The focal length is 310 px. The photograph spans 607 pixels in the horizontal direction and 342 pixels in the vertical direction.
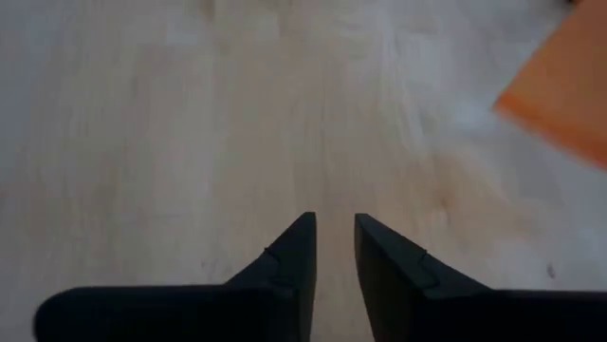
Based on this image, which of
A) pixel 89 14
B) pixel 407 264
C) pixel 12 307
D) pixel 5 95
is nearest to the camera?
pixel 407 264

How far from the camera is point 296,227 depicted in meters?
0.090

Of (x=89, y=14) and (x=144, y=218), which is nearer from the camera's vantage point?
(x=144, y=218)

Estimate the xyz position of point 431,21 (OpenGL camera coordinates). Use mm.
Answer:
(101, 122, -247)

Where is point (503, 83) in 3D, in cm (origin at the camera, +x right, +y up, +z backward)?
(15.0, 6.8, -23.2)

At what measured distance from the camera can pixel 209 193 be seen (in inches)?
5.96

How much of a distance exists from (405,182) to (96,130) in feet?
0.546

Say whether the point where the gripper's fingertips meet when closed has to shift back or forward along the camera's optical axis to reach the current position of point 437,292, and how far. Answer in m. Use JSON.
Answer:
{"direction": "back", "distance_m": 0.053}

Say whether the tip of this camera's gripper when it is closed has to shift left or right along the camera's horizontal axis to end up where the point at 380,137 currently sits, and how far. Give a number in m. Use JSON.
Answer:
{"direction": "right", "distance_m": 0.035}

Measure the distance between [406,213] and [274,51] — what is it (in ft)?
0.425

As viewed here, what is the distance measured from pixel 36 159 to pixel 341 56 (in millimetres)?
180

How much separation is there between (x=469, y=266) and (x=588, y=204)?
0.106 metres

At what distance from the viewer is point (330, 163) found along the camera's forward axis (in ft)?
0.563

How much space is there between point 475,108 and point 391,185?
0.317 feet

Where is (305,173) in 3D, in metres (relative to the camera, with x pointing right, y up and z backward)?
(0.000, 0.000, -0.166)

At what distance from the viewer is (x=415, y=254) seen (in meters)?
0.073

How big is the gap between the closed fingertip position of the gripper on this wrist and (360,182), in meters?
0.065

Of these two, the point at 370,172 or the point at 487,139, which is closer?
the point at 370,172

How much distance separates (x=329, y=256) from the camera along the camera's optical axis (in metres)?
0.149

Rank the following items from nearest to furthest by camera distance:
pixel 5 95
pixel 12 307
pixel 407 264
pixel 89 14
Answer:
pixel 407 264 < pixel 12 307 < pixel 5 95 < pixel 89 14

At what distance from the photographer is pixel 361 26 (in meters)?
0.228

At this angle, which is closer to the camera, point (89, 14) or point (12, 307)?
point (12, 307)

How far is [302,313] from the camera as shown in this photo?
2.65 inches

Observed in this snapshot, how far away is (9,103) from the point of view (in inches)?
5.96

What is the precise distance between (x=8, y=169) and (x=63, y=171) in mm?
22

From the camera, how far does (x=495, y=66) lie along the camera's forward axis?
240 mm

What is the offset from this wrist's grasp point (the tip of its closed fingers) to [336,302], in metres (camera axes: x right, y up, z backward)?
(0.003, -0.041, -0.031)
